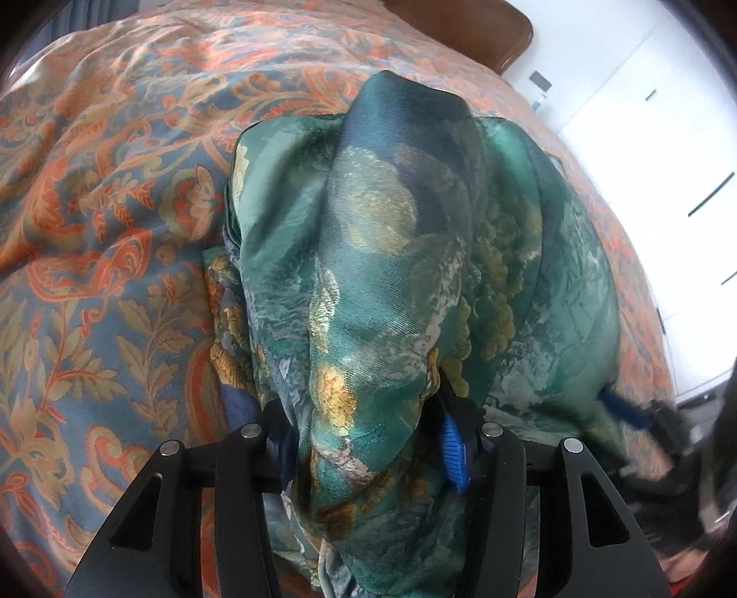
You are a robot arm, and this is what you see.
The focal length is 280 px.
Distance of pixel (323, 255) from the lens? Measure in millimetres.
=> approx. 74 mm
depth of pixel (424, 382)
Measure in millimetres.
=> approx. 74 mm
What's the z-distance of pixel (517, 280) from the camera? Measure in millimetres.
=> approx. 125 mm
